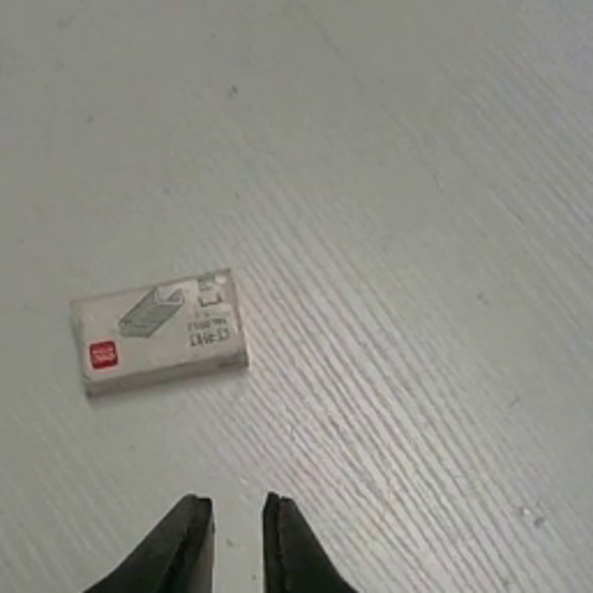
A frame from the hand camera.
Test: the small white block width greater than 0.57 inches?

yes

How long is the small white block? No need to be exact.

about 2 inches

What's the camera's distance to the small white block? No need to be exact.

about 12 inches

